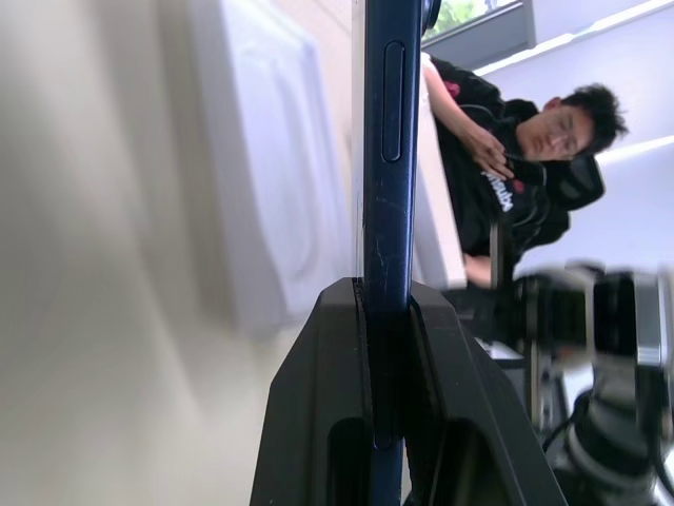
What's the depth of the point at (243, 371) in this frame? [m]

0.177

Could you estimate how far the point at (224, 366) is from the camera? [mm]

169

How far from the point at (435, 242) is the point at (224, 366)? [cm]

28.0

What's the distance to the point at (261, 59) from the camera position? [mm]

228

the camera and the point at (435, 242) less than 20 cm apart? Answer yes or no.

No

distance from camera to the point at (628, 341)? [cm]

18.7

